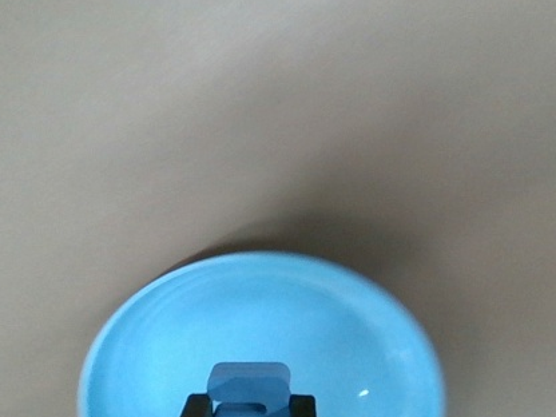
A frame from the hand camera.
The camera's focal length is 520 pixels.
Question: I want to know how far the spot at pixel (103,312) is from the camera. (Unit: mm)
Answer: It's roughly 286 mm from the lens.

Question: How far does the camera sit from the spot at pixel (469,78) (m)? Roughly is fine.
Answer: Roughly 0.25 m from the viewpoint.

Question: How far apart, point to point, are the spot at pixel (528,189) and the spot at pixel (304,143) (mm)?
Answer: 120 mm

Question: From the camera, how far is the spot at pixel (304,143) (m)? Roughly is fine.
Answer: Approximately 0.26 m.

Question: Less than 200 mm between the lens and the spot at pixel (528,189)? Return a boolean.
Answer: False

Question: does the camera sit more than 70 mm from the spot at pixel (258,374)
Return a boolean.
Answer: True

